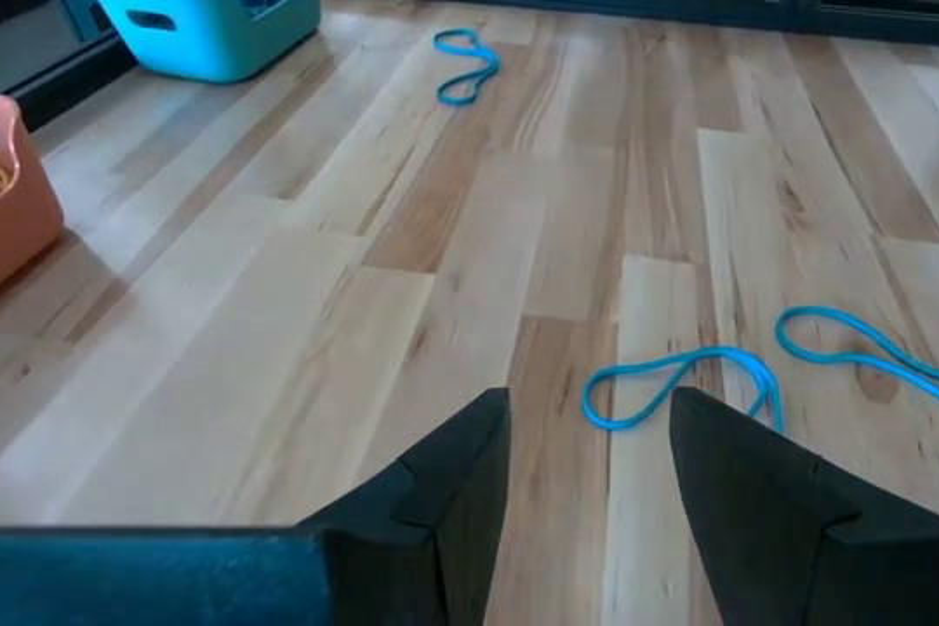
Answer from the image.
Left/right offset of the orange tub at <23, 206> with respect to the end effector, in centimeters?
left 24.1 cm
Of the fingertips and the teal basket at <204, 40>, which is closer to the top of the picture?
the teal basket at <204, 40>
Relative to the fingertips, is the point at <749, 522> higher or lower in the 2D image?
lower
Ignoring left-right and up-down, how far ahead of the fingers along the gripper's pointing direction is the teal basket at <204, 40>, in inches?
12.1 in
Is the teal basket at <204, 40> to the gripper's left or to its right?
left
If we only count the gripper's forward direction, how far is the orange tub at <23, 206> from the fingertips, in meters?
0.150 m
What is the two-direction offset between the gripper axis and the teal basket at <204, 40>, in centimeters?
left 23.5 cm and up 10.1 cm
